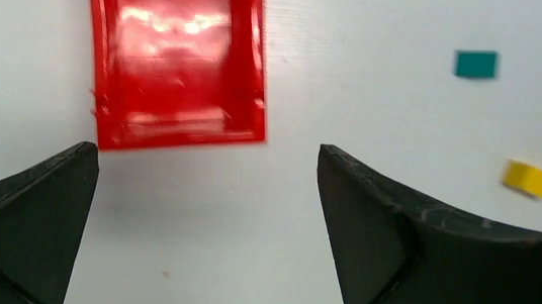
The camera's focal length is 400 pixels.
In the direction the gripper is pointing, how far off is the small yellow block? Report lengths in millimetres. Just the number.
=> 116
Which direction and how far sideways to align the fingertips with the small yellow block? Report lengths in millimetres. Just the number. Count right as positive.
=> +308
